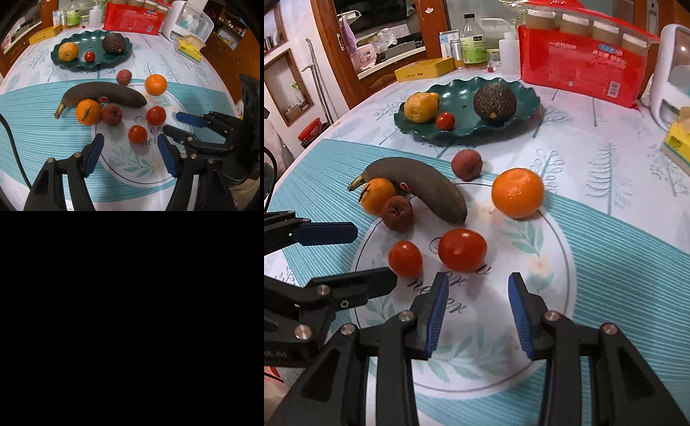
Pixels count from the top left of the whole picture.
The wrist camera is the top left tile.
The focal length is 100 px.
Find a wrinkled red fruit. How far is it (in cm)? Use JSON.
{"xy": [111, 115], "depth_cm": 13.7}
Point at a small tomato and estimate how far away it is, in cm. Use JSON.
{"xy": [89, 56], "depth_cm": 19.2}
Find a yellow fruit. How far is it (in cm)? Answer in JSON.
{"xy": [68, 51], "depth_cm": 16.6}
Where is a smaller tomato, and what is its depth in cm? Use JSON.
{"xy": [137, 134], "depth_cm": 13.6}
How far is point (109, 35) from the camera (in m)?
0.195
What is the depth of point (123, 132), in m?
0.156
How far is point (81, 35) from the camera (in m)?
0.252
